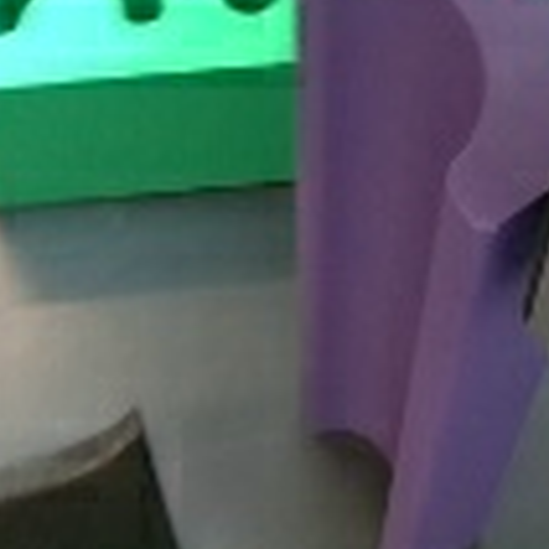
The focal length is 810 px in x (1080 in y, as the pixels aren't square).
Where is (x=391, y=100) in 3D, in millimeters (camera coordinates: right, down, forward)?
(24, -27, 167)

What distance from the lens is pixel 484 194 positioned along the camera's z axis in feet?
0.434

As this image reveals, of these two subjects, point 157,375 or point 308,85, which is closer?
point 308,85

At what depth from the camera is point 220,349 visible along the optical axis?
28.2cm

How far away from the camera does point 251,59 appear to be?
268 millimetres

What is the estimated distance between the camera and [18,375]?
0.921 feet

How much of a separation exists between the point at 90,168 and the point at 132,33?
43 mm

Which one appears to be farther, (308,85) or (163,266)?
(163,266)

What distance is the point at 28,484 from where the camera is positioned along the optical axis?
201 mm

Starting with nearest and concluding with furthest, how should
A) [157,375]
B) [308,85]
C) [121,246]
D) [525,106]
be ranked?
[525,106] < [308,85] < [157,375] < [121,246]

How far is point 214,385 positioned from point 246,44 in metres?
0.087

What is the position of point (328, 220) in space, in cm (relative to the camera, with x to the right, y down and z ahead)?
(1.3, -1.0, 19.4)

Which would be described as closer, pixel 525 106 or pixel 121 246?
pixel 525 106

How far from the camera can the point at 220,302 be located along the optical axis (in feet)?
0.950

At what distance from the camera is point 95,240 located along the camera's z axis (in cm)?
30.2

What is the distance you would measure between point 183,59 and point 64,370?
0.291ft

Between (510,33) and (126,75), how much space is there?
15.8cm

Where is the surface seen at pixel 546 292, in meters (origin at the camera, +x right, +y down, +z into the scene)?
(0.046, 0.002, 0.133)

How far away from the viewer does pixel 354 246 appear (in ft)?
0.653

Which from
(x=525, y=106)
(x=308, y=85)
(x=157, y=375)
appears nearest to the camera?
(x=525, y=106)

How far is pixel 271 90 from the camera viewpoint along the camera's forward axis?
0.905 ft

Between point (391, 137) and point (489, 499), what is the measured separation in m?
0.096

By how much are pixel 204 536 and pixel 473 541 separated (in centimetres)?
8.4
